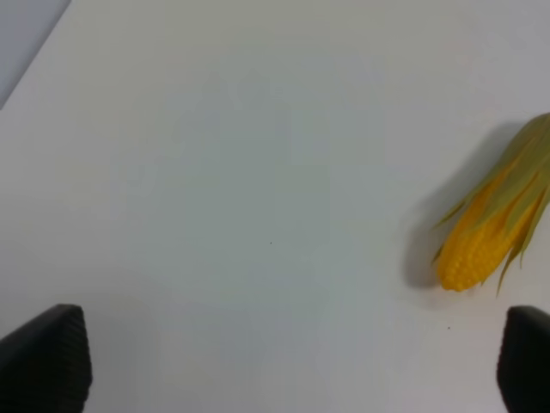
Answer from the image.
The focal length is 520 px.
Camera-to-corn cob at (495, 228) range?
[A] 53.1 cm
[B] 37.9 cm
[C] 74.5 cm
B
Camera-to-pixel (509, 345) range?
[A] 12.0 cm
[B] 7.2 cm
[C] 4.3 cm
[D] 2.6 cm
A
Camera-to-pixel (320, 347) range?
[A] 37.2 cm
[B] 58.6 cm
A
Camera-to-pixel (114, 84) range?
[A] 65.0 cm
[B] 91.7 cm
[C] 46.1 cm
C
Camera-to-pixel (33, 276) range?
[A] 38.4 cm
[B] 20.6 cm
A
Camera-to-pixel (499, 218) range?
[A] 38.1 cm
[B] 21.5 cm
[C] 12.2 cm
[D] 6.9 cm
A
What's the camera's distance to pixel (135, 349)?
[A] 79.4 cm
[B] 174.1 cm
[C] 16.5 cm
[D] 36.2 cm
D
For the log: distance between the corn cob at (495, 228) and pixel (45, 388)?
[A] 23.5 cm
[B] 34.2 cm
B
